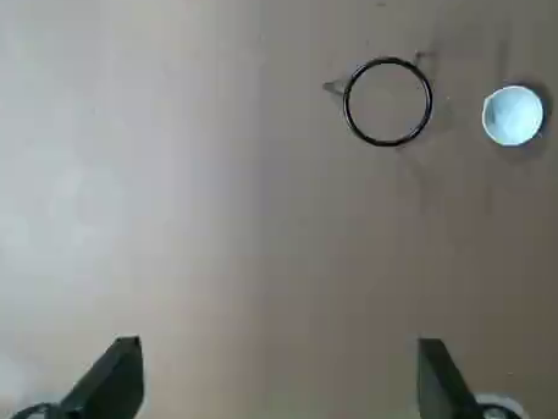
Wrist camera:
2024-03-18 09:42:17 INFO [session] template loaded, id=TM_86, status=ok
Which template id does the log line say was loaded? TM_86
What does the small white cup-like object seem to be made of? It seems to be made of glazed ceramic or porcelain.
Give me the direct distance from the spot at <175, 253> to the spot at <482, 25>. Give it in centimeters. approximately 46.8 centimetres
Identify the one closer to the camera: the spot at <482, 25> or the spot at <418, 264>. the spot at <482, 25>
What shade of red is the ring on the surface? It isn't red; the ring is black.
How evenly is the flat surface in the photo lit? It is lit unevenly, with a pale glare on the left and a darker, browner tone on the right.
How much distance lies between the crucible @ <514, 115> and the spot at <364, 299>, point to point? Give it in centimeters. approximately 29.1 centimetres
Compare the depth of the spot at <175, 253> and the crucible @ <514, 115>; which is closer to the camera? the crucible @ <514, 115>
